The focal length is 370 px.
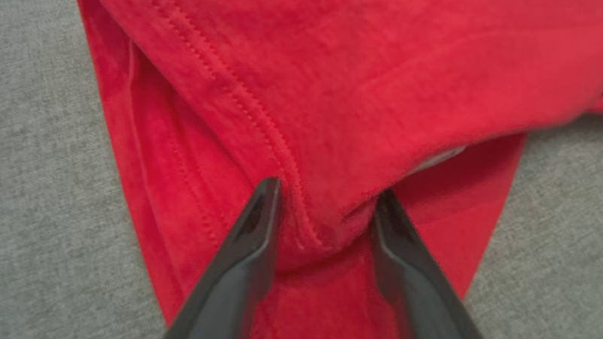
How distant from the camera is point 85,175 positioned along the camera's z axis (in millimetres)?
114

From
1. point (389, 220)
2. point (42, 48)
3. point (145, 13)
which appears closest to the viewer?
point (389, 220)

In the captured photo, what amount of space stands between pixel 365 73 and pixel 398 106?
0.01m

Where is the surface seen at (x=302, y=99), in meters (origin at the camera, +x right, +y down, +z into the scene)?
(0.000, -0.021, 0.108)

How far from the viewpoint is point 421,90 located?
0.316 ft

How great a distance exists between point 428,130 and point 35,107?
0.13 metres

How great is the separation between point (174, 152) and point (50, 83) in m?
0.06

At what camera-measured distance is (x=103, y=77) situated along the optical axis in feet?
0.42

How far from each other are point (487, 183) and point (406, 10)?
0.06 m

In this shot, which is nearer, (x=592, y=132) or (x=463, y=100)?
(x=463, y=100)

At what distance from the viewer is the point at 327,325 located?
99mm

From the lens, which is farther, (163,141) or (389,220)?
(163,141)

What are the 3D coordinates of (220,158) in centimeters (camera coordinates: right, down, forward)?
(-2.6, -0.3, 11.8)

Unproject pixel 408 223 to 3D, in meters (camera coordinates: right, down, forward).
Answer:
(0.026, 0.013, 0.087)

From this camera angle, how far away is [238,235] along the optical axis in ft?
0.28

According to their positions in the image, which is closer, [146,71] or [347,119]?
[347,119]

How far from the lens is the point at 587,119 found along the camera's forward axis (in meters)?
0.13

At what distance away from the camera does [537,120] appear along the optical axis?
0.10 metres

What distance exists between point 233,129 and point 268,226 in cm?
4.0

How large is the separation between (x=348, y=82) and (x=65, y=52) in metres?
0.11

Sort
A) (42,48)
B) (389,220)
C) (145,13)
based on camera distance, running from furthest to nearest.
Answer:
(42,48) → (145,13) → (389,220)

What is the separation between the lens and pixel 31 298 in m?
0.10

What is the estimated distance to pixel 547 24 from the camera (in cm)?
10.9
